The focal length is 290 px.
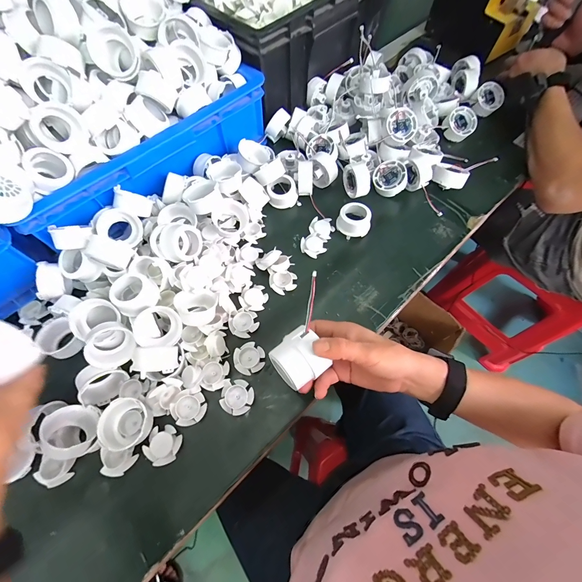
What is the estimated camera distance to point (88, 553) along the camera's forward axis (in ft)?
1.027

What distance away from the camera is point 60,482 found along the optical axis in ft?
1.076

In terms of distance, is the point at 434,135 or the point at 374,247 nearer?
the point at 374,247

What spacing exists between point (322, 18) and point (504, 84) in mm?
367

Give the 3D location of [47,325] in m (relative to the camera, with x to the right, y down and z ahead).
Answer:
(-0.330, 0.046, 0.390)

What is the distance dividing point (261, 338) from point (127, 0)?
49.8 cm

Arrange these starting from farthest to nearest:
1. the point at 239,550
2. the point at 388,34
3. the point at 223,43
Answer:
the point at 388,34
the point at 239,550
the point at 223,43

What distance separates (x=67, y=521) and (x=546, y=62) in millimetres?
989

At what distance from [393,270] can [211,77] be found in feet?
1.360

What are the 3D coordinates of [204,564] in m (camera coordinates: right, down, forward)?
(-0.253, 0.803, 0.846)

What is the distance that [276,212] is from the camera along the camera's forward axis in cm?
50.1

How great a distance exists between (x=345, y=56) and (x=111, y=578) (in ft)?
2.851

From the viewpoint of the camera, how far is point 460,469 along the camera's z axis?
0.767ft

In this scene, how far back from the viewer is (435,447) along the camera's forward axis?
1.668ft

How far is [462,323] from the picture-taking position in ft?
3.335

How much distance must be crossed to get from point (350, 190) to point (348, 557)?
46.9 cm

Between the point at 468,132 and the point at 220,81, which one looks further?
the point at 468,132

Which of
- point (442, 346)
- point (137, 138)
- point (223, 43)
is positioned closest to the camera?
point (137, 138)

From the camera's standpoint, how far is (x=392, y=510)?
23.6cm

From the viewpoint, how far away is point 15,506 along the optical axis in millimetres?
306

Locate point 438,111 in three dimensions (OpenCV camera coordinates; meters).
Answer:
(0.275, -0.335, 0.537)

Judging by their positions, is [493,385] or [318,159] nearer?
[493,385]

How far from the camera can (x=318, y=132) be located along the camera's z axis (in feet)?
1.780
